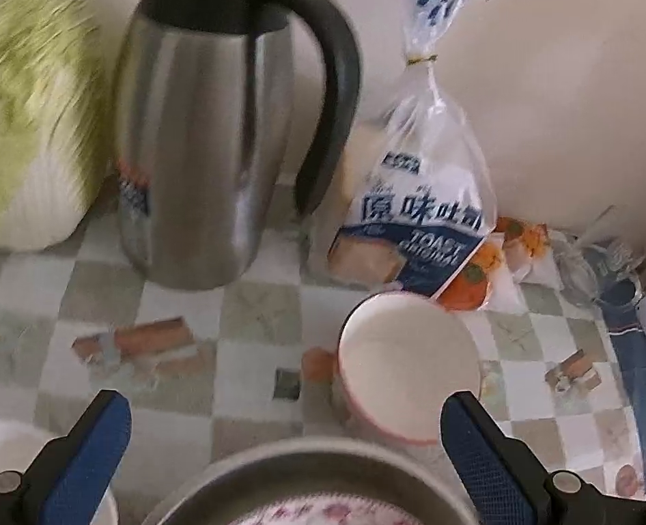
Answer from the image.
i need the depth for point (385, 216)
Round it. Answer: 31 cm
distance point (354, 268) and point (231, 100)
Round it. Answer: 18 cm
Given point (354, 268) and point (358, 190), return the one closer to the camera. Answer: Point (358, 190)
